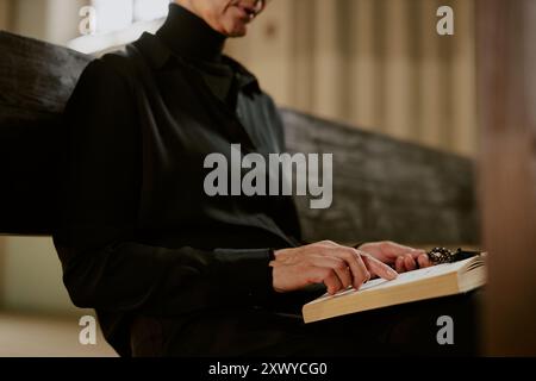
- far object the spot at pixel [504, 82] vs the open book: The open book.
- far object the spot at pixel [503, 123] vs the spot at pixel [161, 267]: The spot at pixel [161, 267].
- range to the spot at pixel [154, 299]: 133.0cm.
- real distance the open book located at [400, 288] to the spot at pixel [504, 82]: 29.6cm.
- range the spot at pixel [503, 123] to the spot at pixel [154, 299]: 58.3cm.
